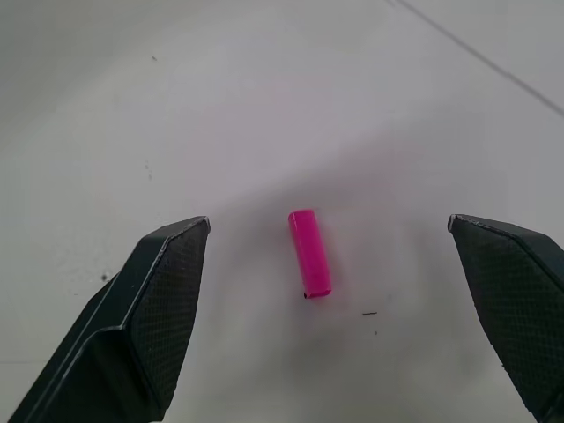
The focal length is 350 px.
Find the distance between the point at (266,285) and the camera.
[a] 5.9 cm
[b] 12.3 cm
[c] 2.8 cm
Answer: b
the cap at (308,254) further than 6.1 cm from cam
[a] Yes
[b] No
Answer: a
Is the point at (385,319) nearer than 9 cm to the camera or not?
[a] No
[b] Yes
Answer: a
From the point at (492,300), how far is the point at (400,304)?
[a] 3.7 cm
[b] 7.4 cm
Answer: a
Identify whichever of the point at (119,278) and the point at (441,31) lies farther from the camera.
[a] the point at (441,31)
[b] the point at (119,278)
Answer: a
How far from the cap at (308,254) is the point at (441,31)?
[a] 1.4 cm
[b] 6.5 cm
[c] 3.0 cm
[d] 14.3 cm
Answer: d
